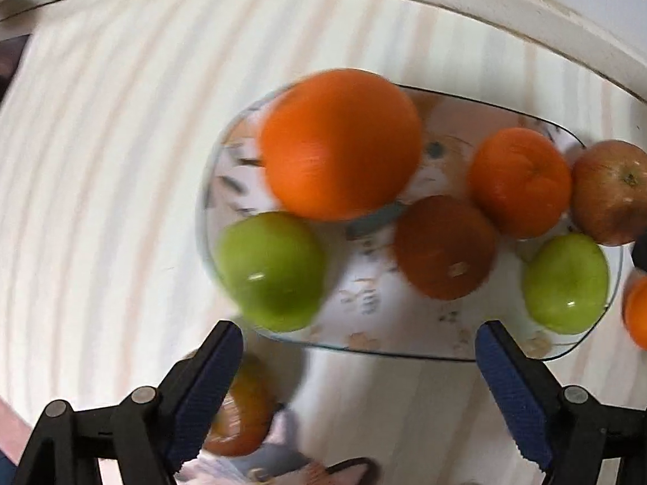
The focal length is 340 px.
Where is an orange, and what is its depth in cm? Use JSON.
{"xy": [341, 141], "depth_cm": 14.0}
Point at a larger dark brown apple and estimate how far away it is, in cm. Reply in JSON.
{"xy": [617, 187], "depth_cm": 14.6}
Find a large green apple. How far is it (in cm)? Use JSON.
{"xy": [567, 278], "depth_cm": 16.0}
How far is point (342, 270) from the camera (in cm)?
20.2
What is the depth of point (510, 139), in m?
0.170
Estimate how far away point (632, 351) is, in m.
0.210
